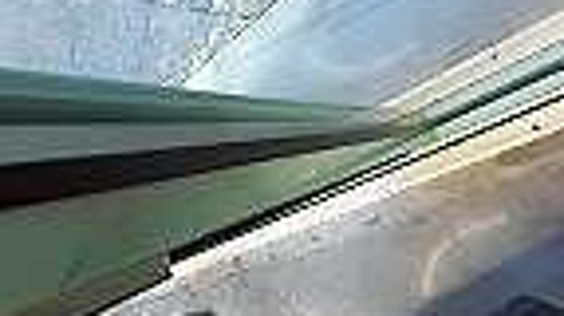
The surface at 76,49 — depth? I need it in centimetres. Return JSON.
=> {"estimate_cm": 118.1}
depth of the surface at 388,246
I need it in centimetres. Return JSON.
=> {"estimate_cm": 103.4}
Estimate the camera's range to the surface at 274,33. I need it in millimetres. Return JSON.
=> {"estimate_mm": 1092}
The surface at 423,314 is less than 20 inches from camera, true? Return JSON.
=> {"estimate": false}
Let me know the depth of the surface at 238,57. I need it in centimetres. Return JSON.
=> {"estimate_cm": 108.9}
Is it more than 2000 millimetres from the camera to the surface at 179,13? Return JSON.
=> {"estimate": false}
